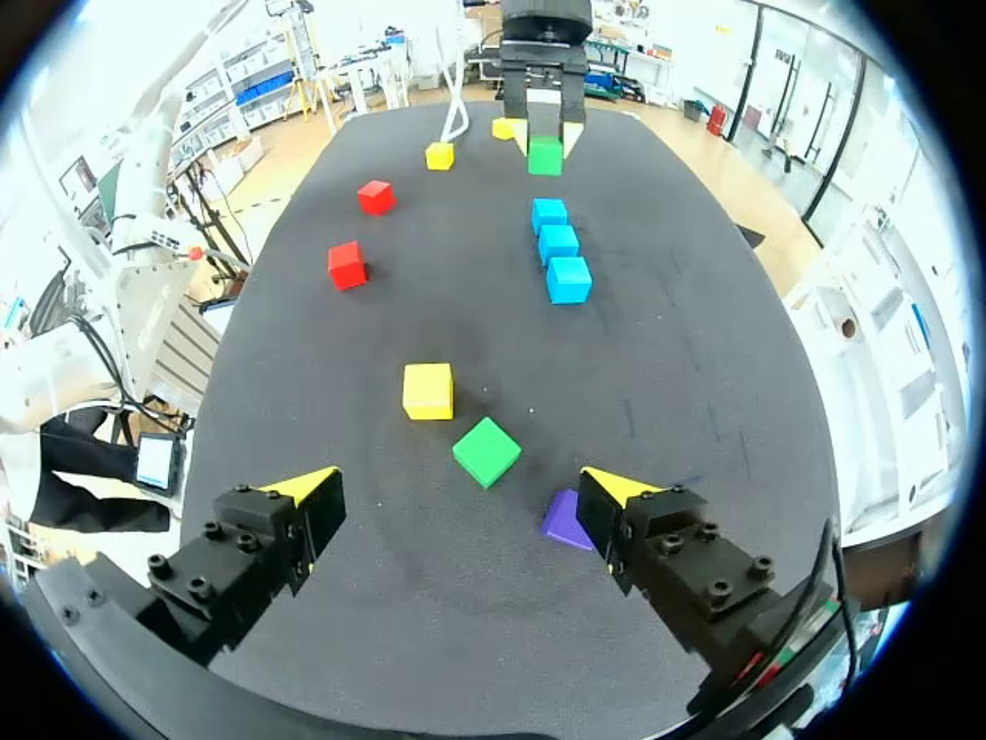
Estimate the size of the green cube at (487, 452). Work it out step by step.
True size ~ 3.2 cm
Endpoints: (468, 433), (506, 471)
Apparent size = sqrt((506 - 468)**2 + (471 - 433)**2) = 54 px
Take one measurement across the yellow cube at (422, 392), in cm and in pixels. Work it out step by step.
True size ~ 3.1 cm
Endpoints: (404, 392), (452, 392)
Apparent size = 452 - 404 = 48 px
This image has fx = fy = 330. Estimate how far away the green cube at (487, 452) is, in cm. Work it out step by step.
Distance = focal length * true size / apparent size = 330 * 3.2 / 54 = 19.6 cm
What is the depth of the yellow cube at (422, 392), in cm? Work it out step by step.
Distance = focal length * true size / apparent size = 330 * 3.1 / 48 = 21.3 cm
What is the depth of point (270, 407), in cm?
23.7
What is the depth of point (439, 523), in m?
0.194
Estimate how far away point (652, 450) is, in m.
0.209
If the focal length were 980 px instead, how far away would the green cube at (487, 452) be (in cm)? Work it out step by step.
Distance = focal length * true size / apparent size = 980 * 3.2 / 54 = 58.1 cm
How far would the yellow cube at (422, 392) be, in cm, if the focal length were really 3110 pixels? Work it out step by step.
Distance = focal length * true size / apparent size = 3110 * 3.1 / 48 = 200.9 cm
